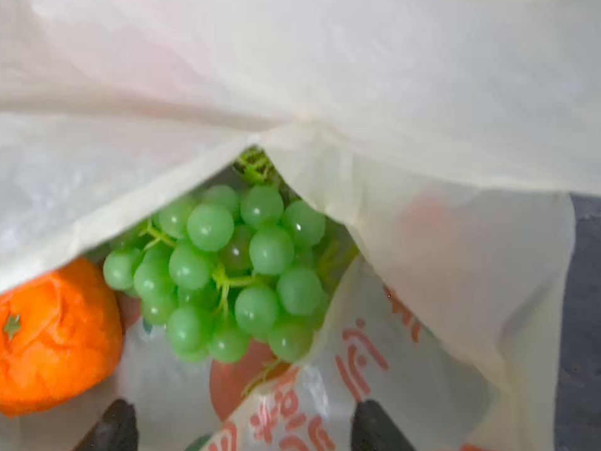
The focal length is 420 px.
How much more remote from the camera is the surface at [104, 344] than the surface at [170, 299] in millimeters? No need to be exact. Subtracting the depth of the surface at [170, 299] from that of the surface at [104, 344] gives 27mm.
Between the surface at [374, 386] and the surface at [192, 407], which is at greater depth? Between the surface at [192, 407] and the surface at [374, 386], the one that lies farther from the camera is the surface at [192, 407].
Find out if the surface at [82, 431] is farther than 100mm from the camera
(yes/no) Yes
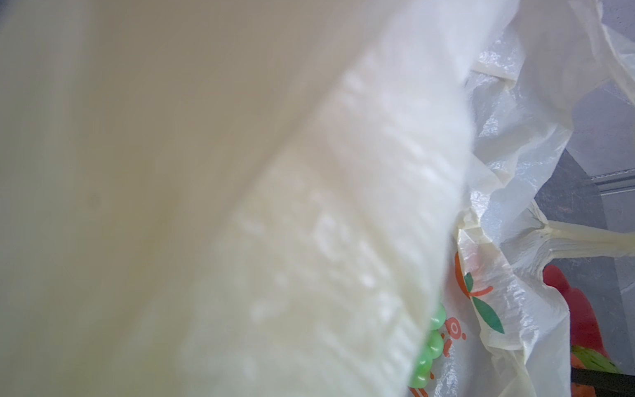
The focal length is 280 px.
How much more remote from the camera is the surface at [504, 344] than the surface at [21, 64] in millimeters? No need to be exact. Subtracting the depth of the surface at [21, 64] from that of the surface at [504, 344] gives 71mm.
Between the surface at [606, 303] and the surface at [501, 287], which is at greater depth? Between the surface at [501, 287] and the surface at [606, 303], the one that lies farther from the camera is the surface at [606, 303].
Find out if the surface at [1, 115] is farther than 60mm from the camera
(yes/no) Yes
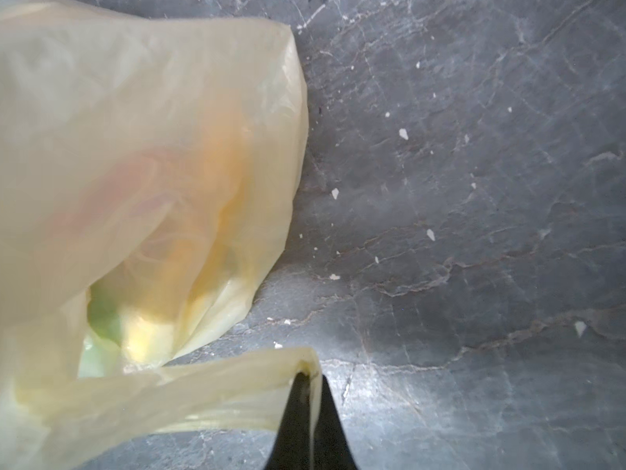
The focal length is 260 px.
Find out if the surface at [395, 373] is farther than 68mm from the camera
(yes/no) Yes
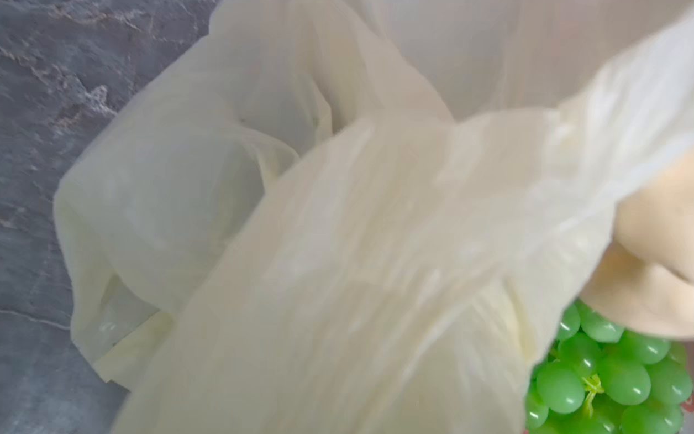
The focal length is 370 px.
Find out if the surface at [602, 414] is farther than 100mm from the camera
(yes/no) Yes
